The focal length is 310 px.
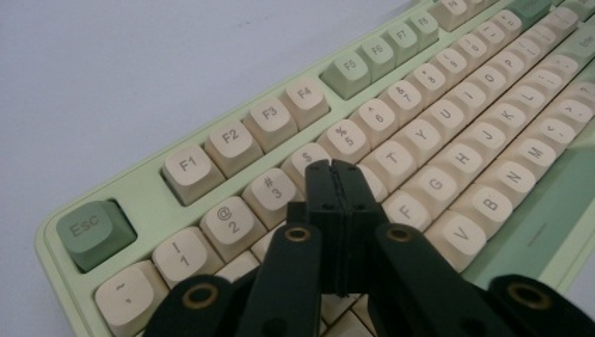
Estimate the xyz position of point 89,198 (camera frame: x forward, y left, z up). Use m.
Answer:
(0.112, 0.077, -0.011)

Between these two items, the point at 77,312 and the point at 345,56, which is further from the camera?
the point at 345,56

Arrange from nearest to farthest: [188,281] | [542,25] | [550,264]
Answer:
[188,281] < [550,264] < [542,25]

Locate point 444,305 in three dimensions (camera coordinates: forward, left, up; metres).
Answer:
(0.049, -0.024, -0.022)

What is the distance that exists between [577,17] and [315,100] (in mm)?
179

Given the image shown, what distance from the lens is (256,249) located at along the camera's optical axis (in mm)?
104

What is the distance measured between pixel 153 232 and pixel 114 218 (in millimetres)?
13

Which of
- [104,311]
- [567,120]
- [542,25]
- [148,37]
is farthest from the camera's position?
[148,37]

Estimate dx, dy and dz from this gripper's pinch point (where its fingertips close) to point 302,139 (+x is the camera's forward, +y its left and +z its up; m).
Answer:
(0.016, 0.008, 0.020)

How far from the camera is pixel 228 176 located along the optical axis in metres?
0.120

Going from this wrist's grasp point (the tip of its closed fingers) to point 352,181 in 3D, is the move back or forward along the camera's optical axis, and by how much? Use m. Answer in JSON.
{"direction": "back", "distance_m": 0.029}

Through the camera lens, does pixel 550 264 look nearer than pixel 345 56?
Yes

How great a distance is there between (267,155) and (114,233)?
2.39 inches

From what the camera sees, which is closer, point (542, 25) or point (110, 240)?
point (110, 240)

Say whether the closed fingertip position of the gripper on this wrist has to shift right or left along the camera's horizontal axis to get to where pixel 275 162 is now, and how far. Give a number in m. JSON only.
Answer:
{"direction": "left", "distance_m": 0.018}

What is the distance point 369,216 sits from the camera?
0.240 feet

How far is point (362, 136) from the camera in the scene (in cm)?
12.6

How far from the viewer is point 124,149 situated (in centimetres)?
16.0

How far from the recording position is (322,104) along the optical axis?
0.438ft

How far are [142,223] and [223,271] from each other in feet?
0.118

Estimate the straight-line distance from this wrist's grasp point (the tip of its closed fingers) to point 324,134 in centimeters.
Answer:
2.5

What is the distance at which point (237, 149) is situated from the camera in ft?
0.385

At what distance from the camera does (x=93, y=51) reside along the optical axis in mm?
198

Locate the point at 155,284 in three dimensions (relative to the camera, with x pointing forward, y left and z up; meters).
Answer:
(0.094, 0.044, -0.036)

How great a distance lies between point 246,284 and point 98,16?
242 mm

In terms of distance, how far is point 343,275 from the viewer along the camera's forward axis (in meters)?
0.075

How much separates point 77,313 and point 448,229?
12.7cm
